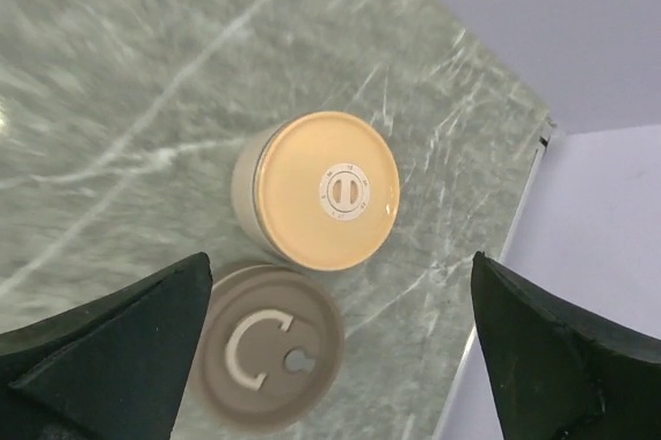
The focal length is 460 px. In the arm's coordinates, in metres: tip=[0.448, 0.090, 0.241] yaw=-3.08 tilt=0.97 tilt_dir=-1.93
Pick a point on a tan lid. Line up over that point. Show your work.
Tan lid: pixel (328, 180)
Where the gripper would land: (195, 226)
Offset right in the image ≈ 0.078 m
Offset up in the image ≈ 0.035 m
Image right, in the arm's axes = (cos(yaw), sin(yaw)) = (cos(-3.08), sin(-3.08)) = (-0.998, -0.062)
Image up, in the arm's axes = (-sin(yaw), cos(yaw)) = (0.062, -0.998)
Move = offset right · image right + offset up · image up = 0.078 · (-0.998, -0.062) + 0.035 · (0.062, -0.998) = (-0.076, -0.040) m
New position = tip + move = (0.448, 0.090) + (-0.076, -0.040) = (0.372, 0.050) m
Length of the move = √((-0.076)² + (-0.040)²) = 0.086 m
Lined up already (within 0.02 m)? 0.086 ≥ 0.02, so no
